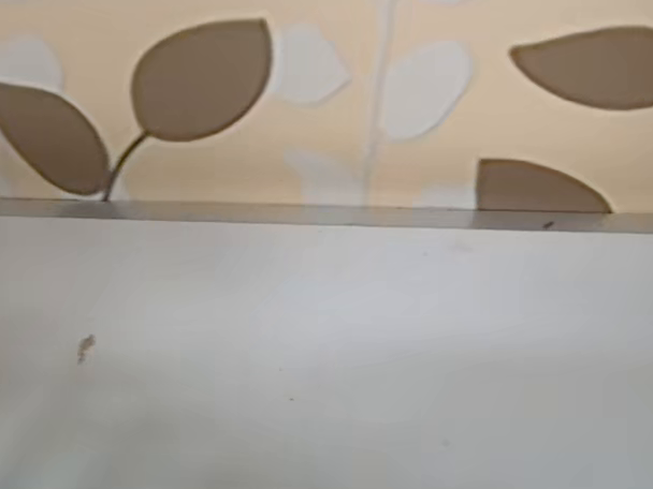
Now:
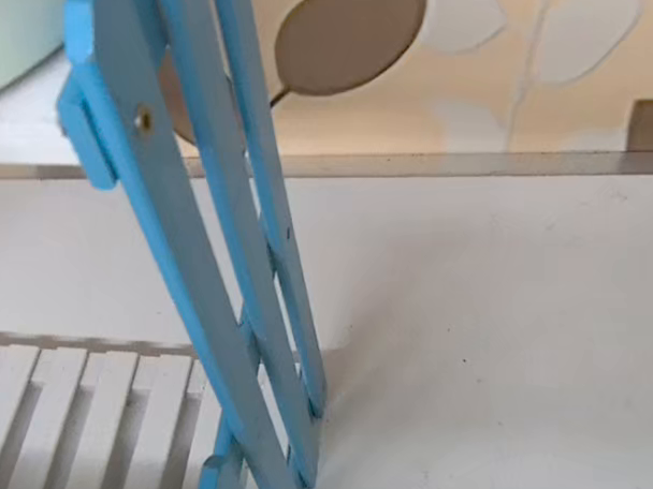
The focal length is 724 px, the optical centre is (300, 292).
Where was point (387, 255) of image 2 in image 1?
[233, 297]
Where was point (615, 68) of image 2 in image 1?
[457, 126]
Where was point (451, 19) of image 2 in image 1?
[297, 72]
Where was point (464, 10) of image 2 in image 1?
[308, 63]
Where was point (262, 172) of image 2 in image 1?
moved
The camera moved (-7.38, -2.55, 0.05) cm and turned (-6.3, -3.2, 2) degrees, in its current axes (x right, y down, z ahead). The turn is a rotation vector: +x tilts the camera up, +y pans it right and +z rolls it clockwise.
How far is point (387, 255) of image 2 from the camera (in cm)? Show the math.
Match in image 1: (233, 297)
Lens distortion: small
Without the rotation = (233, 297) rotated by (6.3, 3.2, -2) degrees = (272, 219)
Parallax in x = 272 − 387 = -115 px
Pixels from centre = 272 − 300 = -28 px
Depth = (focal length × move right − pixels from centre × move ahead) / parallax = (724 × (-7.38) − (-28) × 0.05) / (-115) = (-5343.12 − (-1.4)) / (-115) = -5341.72 / (-115) = 46.4 cm
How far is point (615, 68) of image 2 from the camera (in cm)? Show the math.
Match in image 1: (457, 126)
Lens distortion: small, but non-square pixels can throw off triangulation
Estimated depth ≈ 45.4 cm
